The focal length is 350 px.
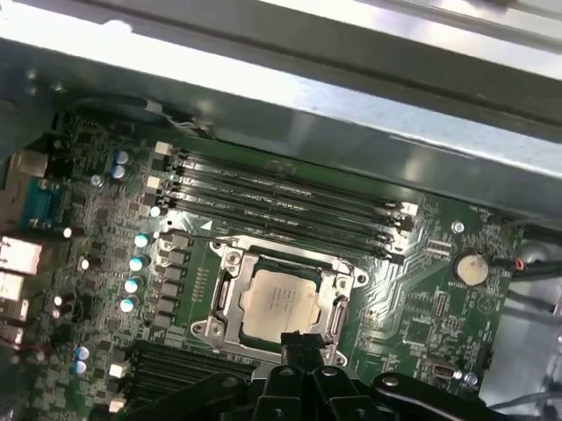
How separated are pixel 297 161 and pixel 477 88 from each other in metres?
0.153

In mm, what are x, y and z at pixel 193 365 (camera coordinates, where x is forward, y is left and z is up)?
(224, 56, -98)

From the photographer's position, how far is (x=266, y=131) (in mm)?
177

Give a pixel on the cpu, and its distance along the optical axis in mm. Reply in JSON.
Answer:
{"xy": [279, 303], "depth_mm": 216}

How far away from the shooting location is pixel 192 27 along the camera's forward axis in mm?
68

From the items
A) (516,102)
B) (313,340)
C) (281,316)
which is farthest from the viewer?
(281,316)

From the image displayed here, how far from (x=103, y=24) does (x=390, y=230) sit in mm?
187

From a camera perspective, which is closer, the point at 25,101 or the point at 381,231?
the point at 25,101

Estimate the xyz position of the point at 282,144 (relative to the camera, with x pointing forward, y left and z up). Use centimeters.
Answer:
(19.4, -0.1, 3.9)

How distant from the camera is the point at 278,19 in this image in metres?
0.068

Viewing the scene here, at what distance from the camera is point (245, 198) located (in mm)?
220

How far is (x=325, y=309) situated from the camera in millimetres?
218

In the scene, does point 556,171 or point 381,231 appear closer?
point 556,171

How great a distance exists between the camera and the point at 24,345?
0.211 meters

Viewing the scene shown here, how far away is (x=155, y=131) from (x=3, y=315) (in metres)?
0.144

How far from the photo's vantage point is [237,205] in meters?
0.220

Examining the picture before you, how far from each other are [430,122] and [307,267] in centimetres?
15.6

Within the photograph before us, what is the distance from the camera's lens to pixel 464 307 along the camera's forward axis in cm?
22.8
